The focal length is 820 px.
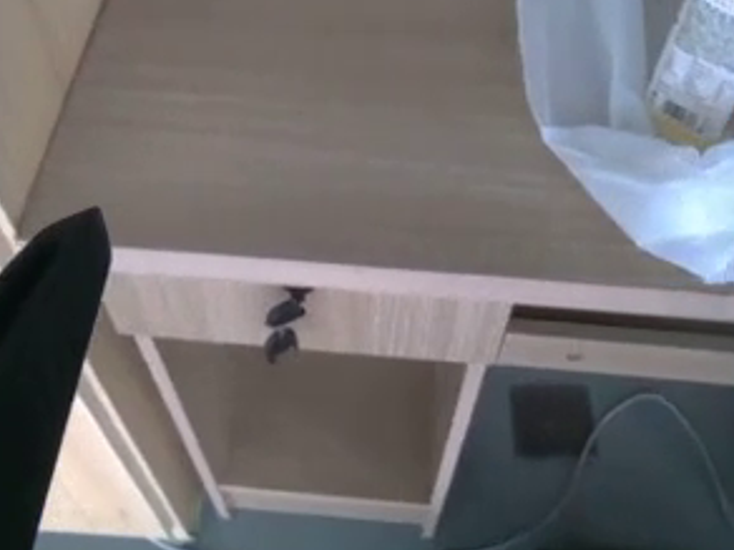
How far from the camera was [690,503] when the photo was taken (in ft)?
3.64

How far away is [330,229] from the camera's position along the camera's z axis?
505 mm

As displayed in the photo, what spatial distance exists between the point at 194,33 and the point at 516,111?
0.760 feet

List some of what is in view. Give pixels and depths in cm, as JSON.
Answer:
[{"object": "bag", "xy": [586, 31], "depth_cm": 54.3}]

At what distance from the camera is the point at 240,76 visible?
1.881ft

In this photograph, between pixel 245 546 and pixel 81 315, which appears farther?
pixel 245 546

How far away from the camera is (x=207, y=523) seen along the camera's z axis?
1.07 metres

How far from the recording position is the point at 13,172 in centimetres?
48.8

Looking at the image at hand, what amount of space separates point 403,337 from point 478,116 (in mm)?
158

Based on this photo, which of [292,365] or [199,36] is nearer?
[199,36]

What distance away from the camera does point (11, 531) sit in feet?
0.32

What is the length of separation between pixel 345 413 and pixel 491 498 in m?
0.23

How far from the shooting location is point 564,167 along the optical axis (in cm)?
53.8

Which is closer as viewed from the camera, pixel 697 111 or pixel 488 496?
pixel 697 111

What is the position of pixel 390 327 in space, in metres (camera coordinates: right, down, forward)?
(0.014, 0.036, 0.572)

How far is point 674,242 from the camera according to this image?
18.32 inches

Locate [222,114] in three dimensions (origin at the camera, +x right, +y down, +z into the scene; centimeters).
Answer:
(-9.6, -10.5, 55.3)

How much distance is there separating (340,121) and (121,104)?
0.478ft
